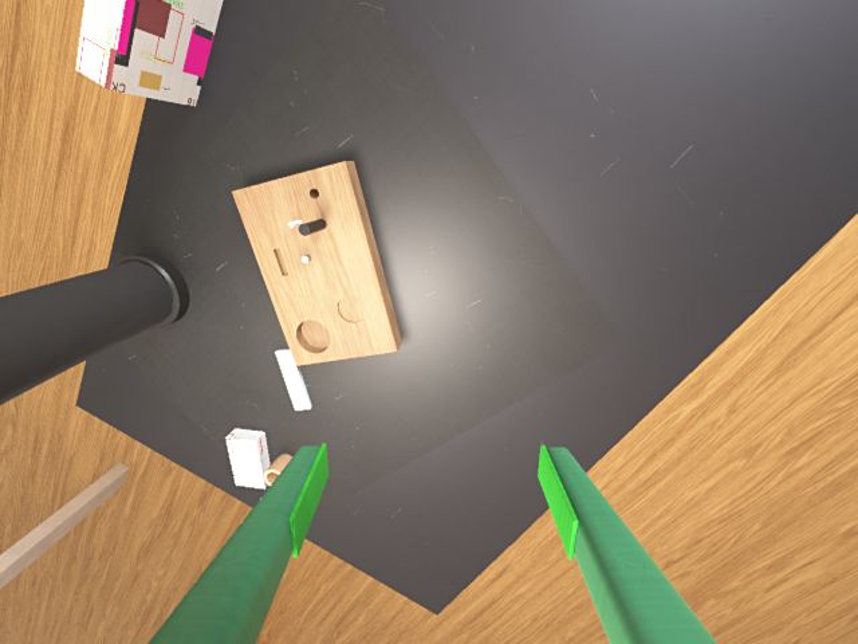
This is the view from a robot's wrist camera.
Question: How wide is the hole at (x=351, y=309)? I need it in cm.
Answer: 3.1 centimeters

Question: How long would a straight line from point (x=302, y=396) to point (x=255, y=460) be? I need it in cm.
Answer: 12.1 centimeters

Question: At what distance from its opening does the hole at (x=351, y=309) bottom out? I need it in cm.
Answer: 0.4 centimeters

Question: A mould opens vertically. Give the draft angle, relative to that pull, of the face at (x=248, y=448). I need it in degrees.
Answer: 89 deg

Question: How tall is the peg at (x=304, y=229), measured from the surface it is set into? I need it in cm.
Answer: 3.8 centimeters

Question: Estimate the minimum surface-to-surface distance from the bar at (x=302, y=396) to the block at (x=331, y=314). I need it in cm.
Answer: 1.2 centimeters

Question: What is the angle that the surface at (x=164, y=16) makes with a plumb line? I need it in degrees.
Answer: 0 deg

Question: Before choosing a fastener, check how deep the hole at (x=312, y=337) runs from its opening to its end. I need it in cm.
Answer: 1.4 centimeters

